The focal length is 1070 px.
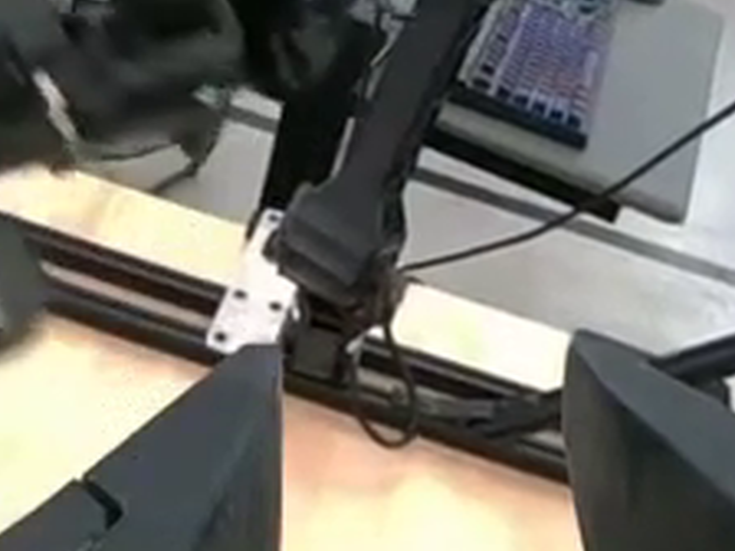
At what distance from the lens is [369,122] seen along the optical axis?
2.332 ft

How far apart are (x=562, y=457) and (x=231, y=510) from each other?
2.548 feet

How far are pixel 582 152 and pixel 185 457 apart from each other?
1.053 metres

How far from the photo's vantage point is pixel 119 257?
0.857 m

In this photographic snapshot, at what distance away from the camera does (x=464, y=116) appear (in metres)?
1.093

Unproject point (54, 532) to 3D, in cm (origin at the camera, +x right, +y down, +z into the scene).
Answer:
(-2.0, 1.6, 6.7)

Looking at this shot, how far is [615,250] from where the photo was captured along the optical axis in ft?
8.755

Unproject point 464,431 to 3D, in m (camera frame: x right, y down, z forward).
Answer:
(0.072, 0.116, 0.817)

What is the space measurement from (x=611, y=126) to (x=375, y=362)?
46.4 centimetres

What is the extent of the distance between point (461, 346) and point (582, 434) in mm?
805

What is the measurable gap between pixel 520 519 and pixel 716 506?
733 millimetres

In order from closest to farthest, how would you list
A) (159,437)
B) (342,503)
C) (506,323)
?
1. (159,437)
2. (342,503)
3. (506,323)

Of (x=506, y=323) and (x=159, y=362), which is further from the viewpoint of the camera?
(x=506, y=323)

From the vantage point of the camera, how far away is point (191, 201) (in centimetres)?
232.8

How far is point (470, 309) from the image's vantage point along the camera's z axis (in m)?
0.943

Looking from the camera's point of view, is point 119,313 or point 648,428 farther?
point 119,313

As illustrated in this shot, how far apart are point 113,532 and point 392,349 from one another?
76.0 centimetres

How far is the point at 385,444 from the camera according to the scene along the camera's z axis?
807mm

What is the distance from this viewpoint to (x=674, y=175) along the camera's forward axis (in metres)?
1.109

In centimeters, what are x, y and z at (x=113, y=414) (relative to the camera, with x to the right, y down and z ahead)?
(-18.1, 9.8, 75.7)

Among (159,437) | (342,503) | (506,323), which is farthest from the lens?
(506,323)

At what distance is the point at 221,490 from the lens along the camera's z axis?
0.074 metres
